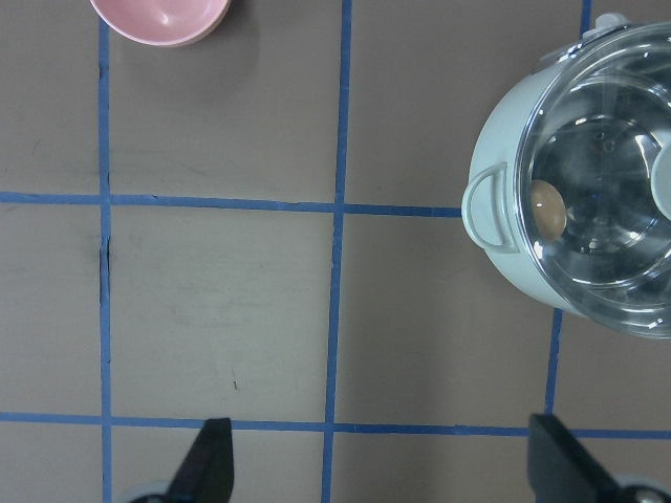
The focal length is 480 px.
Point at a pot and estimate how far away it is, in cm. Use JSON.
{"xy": [567, 203], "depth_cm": 47.3}
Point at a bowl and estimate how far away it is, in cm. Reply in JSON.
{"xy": [161, 23], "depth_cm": 47.2}
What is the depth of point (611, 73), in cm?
42.5
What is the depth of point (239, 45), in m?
0.49
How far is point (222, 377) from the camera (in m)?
0.52
